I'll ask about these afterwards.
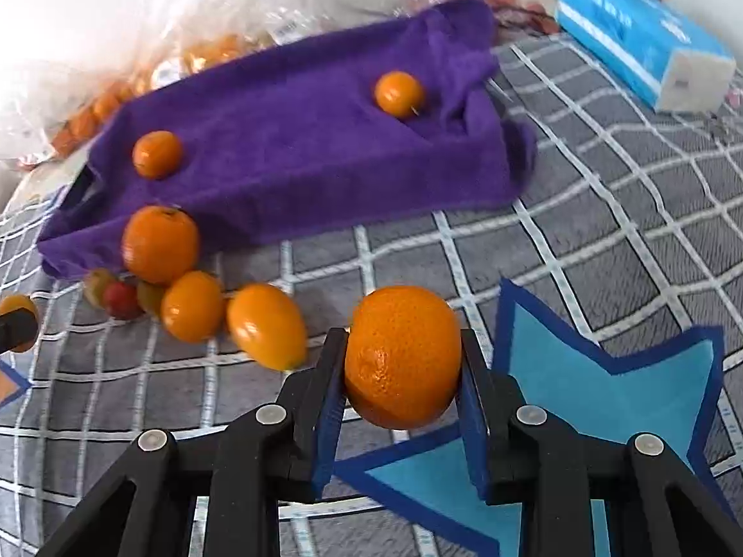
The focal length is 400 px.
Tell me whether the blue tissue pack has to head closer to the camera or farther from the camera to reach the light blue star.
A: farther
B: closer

B

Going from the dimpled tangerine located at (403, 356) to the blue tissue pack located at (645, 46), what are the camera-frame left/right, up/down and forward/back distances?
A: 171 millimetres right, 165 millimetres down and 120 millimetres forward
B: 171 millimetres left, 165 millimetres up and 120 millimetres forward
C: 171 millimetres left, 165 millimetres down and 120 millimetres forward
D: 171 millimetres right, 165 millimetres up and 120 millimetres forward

D

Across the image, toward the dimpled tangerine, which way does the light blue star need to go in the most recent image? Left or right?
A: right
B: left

B

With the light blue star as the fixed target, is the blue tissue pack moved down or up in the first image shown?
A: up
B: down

B

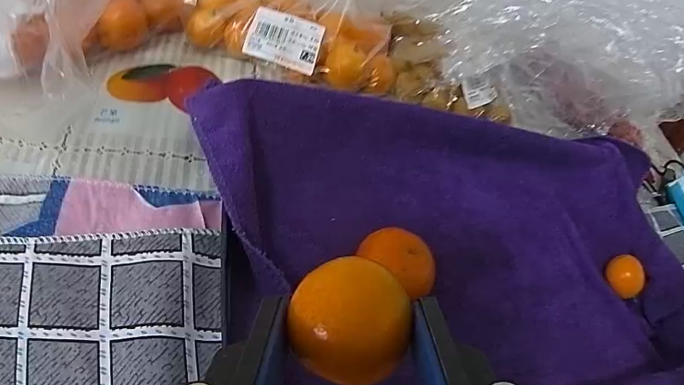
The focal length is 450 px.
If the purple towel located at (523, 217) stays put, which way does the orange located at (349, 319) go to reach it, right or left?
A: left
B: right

B

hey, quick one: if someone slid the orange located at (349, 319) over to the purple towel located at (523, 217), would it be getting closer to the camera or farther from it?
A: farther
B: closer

A

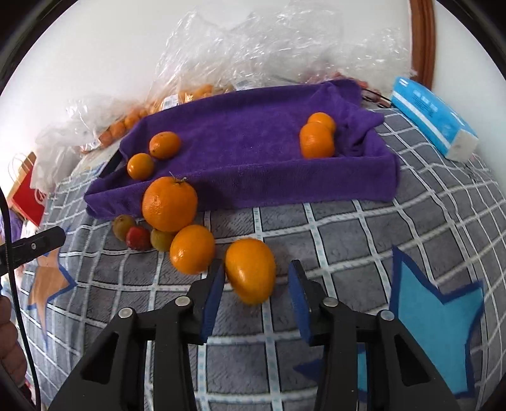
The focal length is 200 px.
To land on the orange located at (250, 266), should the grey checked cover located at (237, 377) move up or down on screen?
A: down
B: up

B

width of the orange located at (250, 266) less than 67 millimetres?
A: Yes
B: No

A

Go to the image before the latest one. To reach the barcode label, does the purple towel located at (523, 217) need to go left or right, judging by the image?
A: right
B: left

B

